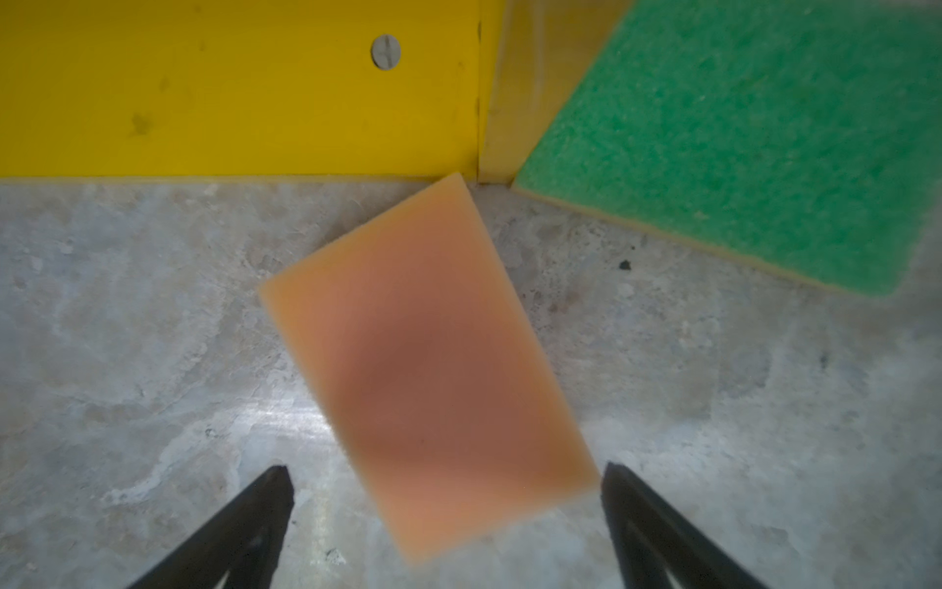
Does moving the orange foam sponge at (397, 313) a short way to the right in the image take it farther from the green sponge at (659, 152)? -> no
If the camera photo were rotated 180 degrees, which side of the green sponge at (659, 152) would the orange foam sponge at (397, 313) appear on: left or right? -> right
